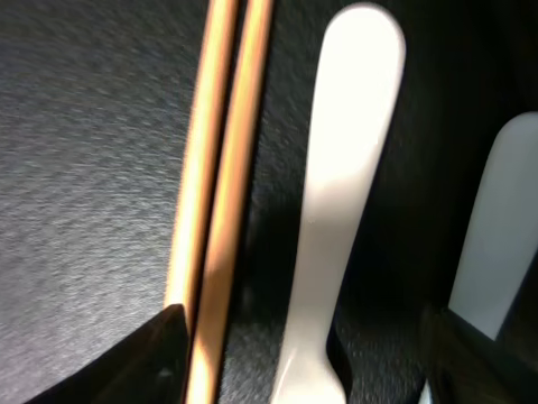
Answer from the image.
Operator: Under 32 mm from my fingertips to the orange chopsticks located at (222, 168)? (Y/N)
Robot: N
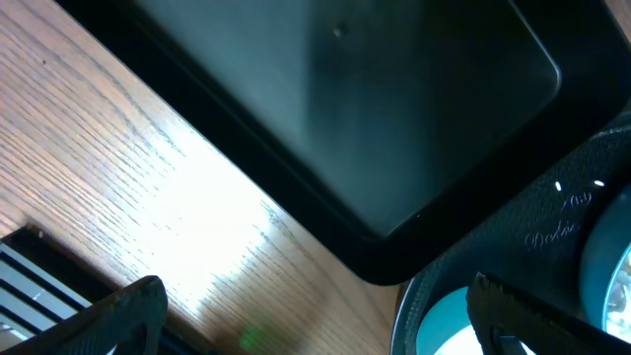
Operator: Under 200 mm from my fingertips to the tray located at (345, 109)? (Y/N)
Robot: Y
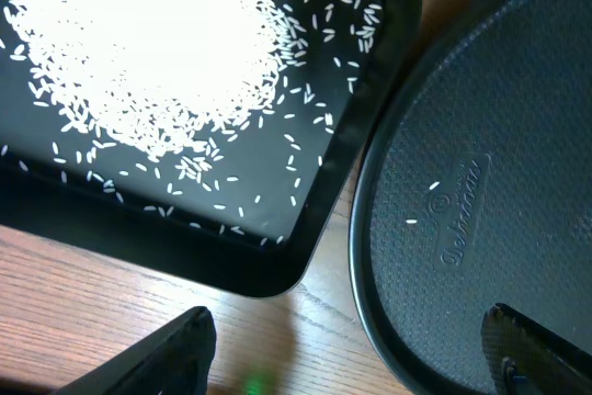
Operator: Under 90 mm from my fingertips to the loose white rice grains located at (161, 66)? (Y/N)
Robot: N
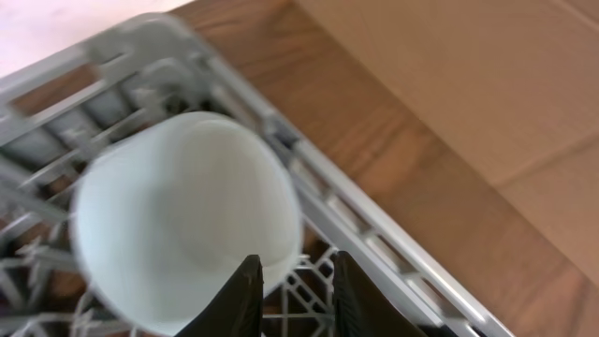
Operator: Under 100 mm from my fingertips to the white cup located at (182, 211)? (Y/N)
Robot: Y
